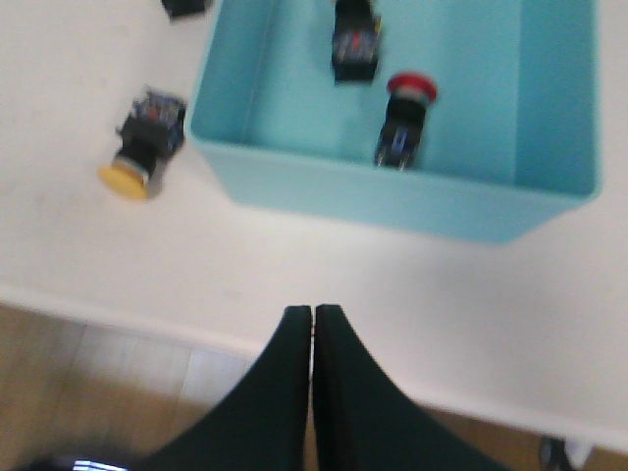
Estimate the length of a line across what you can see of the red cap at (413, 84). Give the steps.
Real size ≈ 3.6 cm
Opposite edges: (390, 79), (437, 90)
Size in pixels = √((437 - 390)² + (90 - 79)²) = 48 px
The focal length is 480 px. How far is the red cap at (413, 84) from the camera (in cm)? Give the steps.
Distance from the camera = focal length · real size / size in pixels = 480 · 3.6 / 48 = 36.0 cm
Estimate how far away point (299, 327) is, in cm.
10.0
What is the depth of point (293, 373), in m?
0.083
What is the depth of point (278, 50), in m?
0.416
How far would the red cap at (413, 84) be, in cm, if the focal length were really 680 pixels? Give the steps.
Distance from the camera = focal length · real size / size in pixels = 680 · 3.6 / 48 = 51.0 cm
